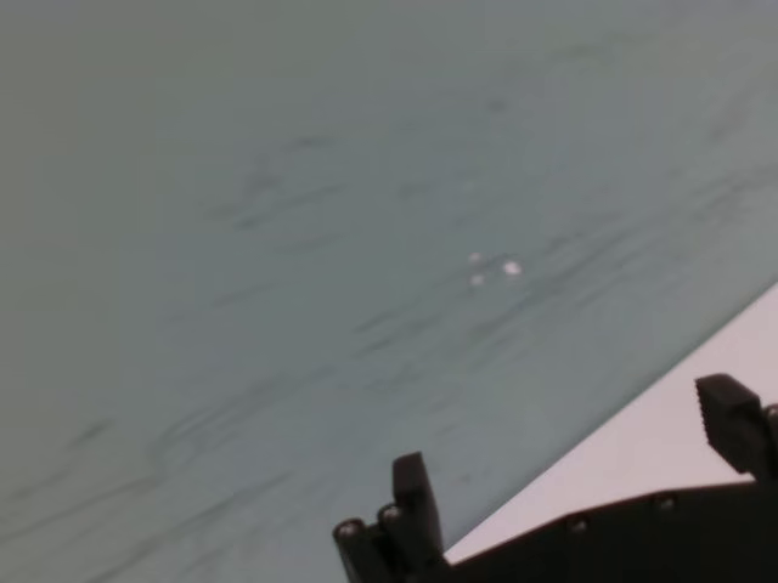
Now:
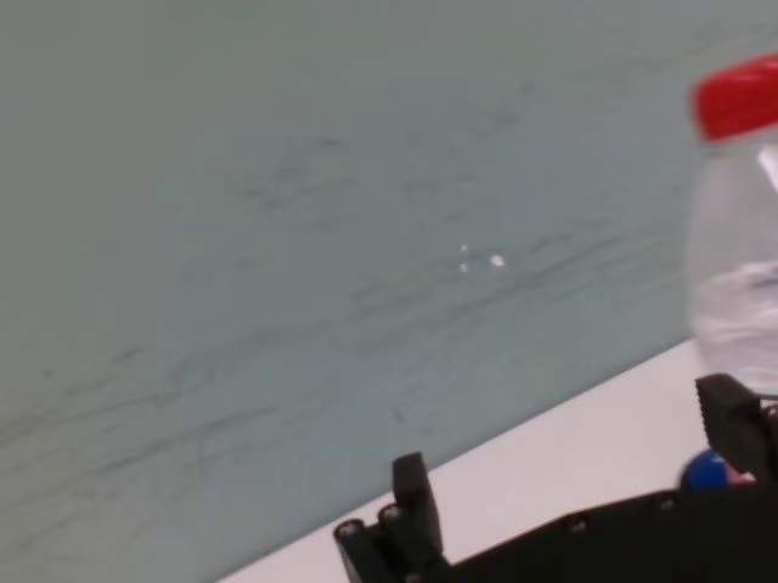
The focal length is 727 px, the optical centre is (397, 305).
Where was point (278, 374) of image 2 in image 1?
[285, 433]
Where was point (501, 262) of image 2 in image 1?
[516, 270]
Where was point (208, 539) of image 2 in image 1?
out of view
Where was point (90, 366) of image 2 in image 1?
[45, 456]
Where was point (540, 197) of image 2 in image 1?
[548, 192]
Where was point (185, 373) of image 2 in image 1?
[170, 448]
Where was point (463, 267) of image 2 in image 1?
[476, 280]
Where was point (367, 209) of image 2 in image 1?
[367, 221]
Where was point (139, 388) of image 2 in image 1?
[112, 476]
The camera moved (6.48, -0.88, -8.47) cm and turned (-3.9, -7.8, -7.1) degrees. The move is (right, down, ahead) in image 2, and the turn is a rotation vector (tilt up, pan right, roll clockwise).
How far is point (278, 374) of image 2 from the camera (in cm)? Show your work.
In image 1: (285, 433)
Lens distortion: small
With the camera's turn undone = (285, 433) rotated by (3.9, 7.8, 7.1) degrees = (374, 373)
Disparity in x = 374 − 278 = 96 px
Pixels from centre = 374 − 397 = -23 px
Depth = (focal length × move right − pixels from centre × move ahead) / disparity = (727 × 6.48 − (-23) × (-8.47)) / 96 = (4710.96 − 194.81) / 96 = 4516.15 / 96 = 47.0 cm
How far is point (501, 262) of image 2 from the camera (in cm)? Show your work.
In image 1: (516, 270)
Lens distortion: small
With the camera's turn undone = (516, 270) rotated by (3.9, 7.8, 7.1) degrees = (628, 240)
Disparity in x = 628 − 501 = 127 px
Pixels from centre = 628 − 397 = 231 px
Depth = (focal length × move right − pixels from centre × move ahead) / disparity = (727 × 6.48 − 231 × (-8.47)) / 127 = (4710.96 − (-1956.57)) / 127 = 6667.53 / 127 = 52.5 cm
